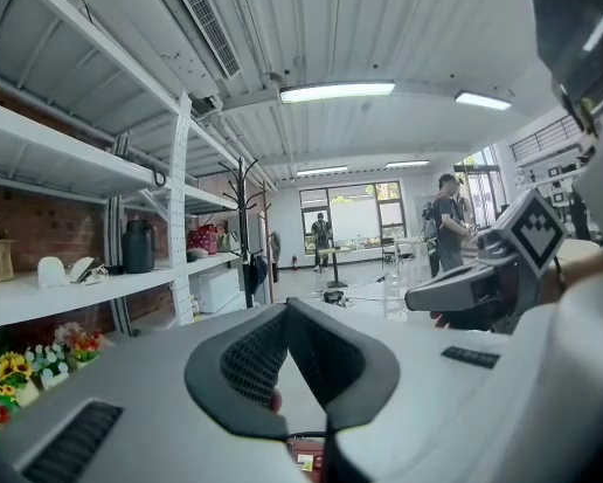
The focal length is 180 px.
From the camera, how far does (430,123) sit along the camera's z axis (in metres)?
2.572

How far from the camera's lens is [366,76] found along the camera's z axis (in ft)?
4.932

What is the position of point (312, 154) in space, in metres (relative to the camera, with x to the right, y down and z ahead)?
(0.266, -1.849, 3.506)

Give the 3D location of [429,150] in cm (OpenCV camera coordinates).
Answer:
(317.3, -208.7, 348.0)

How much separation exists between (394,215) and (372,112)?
11.706 ft

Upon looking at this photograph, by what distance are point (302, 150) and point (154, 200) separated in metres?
3.289

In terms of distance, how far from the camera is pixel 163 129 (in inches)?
30.30

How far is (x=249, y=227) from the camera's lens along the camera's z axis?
2487 mm

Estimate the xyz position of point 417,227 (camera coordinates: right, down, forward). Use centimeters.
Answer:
(371.1, -35.8, 516.9)

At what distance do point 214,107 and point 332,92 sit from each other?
4.041 ft

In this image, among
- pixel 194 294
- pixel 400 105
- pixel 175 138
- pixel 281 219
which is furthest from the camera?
pixel 281 219

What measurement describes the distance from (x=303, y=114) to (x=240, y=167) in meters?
1.773

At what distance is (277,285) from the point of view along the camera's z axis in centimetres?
390.5

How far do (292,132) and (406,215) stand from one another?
4.344 m

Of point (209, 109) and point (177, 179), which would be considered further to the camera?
point (209, 109)

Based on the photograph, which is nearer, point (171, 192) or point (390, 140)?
point (171, 192)

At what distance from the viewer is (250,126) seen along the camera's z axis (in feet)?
7.645

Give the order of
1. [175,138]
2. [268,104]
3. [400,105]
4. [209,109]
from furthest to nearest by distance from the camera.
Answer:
[400,105]
[268,104]
[209,109]
[175,138]

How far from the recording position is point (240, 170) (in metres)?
1.158

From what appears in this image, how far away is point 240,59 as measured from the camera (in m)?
1.102

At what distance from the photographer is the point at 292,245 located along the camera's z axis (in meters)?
5.131

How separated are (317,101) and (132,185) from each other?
2.390 meters
